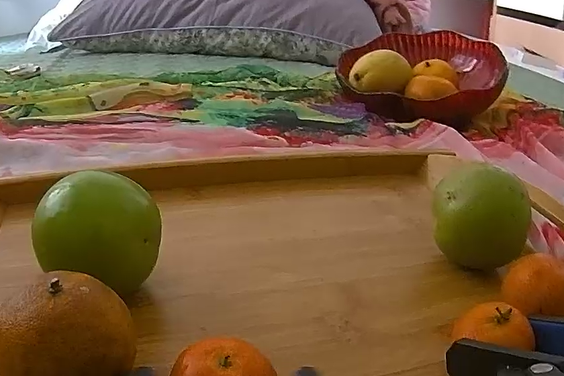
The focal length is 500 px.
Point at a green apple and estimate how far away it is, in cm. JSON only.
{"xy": [97, 225], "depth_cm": 19.8}
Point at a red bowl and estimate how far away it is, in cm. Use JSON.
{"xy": [482, 67], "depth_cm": 53.2}
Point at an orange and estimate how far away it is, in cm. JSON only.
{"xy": [538, 283], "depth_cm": 19.0}
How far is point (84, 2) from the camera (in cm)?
91.2
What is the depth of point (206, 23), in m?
0.856
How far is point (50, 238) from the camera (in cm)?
19.7
